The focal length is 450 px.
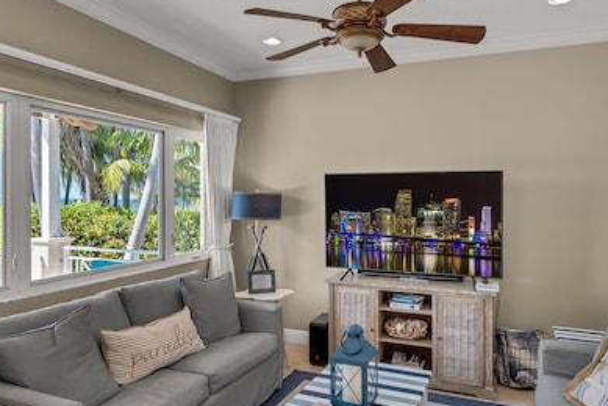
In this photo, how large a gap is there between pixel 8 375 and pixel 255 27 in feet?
9.00

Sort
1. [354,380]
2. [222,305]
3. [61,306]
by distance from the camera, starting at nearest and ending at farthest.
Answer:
[354,380] < [61,306] < [222,305]

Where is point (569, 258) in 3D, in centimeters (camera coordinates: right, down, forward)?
(215, 45, 361)

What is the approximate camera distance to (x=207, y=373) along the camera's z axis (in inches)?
104

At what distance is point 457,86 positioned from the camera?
392cm

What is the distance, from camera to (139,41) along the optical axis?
139 inches

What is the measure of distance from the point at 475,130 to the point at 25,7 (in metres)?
3.40

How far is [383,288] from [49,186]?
2.55 meters

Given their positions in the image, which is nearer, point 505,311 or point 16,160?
point 16,160

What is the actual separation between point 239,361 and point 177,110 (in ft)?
7.36

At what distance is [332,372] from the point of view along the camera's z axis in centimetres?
217

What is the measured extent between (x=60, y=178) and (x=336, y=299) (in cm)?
230

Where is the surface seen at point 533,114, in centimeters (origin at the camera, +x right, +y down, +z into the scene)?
(191, -74, 370)

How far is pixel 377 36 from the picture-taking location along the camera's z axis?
82.7 inches

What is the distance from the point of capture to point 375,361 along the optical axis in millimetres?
2207

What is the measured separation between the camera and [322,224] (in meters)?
4.46

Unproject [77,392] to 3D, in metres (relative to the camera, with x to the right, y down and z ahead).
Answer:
(-1.07, 0.90, 2.16)

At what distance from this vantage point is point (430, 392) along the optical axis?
346cm

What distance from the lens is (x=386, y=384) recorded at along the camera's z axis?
238 cm

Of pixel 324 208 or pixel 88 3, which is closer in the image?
pixel 88 3

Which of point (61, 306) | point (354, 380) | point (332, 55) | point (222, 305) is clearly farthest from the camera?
point (332, 55)

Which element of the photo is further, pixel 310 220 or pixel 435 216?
pixel 310 220

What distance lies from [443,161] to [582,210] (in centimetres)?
115
